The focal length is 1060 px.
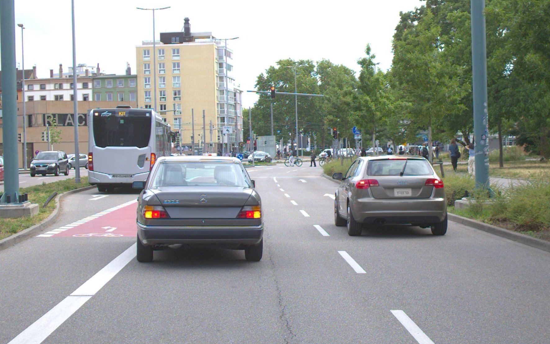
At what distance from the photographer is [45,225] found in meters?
19.5

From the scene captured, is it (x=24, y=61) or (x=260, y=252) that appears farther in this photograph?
(x=24, y=61)

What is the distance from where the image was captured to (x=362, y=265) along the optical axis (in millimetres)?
13939

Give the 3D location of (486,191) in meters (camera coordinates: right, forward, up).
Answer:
(4.51, 22.68, -0.42)

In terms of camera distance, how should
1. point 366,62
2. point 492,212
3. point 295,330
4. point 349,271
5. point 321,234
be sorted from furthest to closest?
1. point 366,62
2. point 492,212
3. point 321,234
4. point 349,271
5. point 295,330

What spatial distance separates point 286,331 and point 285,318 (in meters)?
0.69

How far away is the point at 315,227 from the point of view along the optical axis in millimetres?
21140

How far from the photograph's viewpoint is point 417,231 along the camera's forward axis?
19.8 metres

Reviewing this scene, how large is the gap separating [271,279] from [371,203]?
564 cm

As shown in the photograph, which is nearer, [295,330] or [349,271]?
[295,330]

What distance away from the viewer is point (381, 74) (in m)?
45.1

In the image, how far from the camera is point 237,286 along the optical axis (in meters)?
11.8

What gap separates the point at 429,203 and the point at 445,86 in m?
13.6

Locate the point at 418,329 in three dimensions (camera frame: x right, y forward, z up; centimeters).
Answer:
(121, 892, -131)

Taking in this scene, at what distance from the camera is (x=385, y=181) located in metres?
18.0

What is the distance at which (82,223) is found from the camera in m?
22.3

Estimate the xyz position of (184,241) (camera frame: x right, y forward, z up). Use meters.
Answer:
(-1.12, 13.06, -0.85)

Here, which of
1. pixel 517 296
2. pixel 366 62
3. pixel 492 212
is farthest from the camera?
pixel 366 62

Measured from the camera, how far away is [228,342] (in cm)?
834

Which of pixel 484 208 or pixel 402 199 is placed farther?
pixel 484 208

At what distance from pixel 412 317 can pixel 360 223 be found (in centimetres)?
891

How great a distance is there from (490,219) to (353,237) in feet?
15.4

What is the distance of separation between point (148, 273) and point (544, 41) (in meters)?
7.80
